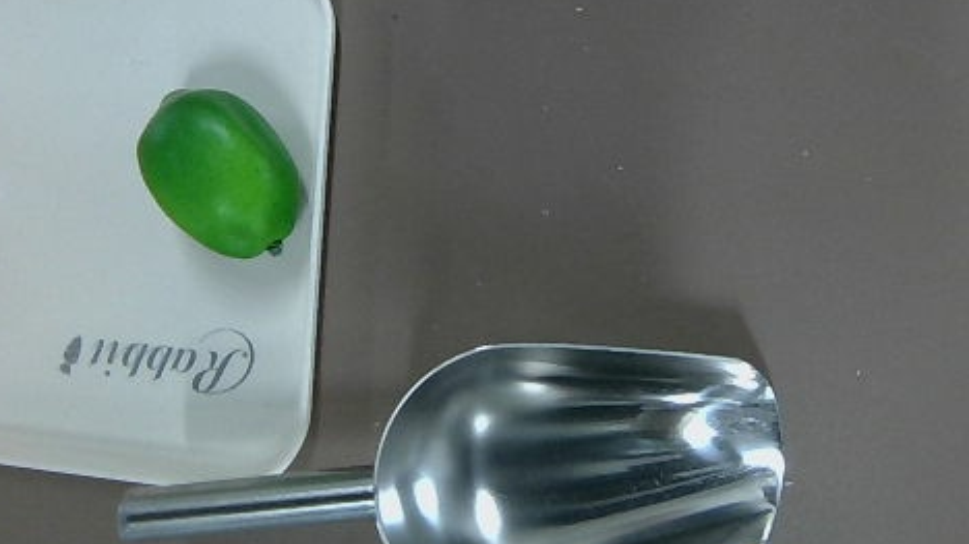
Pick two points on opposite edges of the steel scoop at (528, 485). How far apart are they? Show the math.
Physical size ≈ 21.8 cm
Endpoints: (185, 485), (781, 485)
Size in pixels = 781 − 185 = 596 px
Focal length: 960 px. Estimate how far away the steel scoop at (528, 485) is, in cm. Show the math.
Distance = focal length × physical size / size in pixels = 960 × 21.8 / 596 = 35.1 cm
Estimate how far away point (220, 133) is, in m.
0.35
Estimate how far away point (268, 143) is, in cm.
36.1
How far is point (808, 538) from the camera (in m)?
0.36
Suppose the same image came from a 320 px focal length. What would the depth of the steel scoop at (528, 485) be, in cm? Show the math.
Distance = focal length × physical size / size in pixels = 320 × 21.8 / 596 = 11.7 cm
